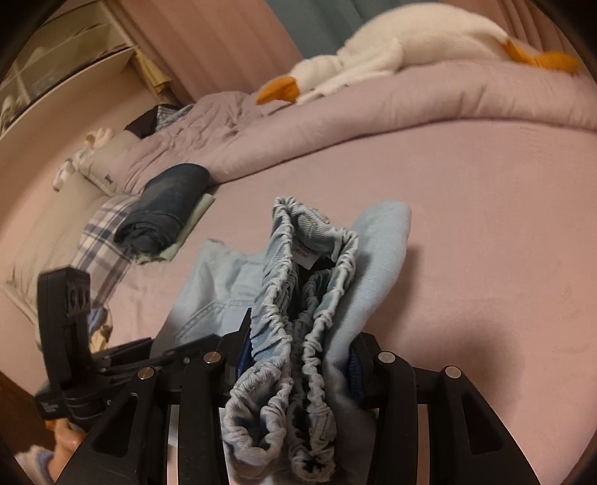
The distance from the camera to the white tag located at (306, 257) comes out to 0.109 m.
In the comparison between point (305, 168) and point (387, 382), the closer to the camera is point (387, 382).
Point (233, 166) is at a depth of 0.456 m.
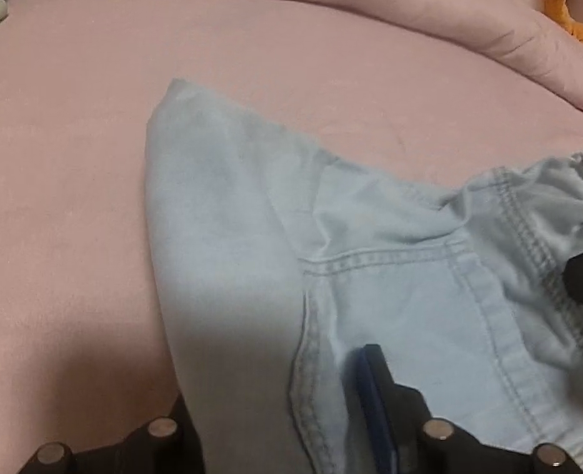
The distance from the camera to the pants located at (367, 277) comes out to 0.135 m.
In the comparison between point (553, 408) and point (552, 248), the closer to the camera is point (553, 408).
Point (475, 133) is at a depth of 0.253 m.
